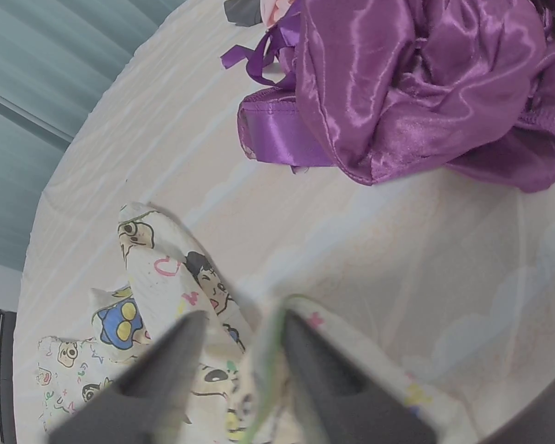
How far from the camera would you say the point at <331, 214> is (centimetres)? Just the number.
12.8
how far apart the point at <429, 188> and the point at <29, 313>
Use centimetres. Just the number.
83.7
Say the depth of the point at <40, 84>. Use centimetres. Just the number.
69.2
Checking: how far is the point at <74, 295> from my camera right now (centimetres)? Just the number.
26.9
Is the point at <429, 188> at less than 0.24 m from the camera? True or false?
true
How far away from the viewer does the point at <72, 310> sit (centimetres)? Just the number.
26.2
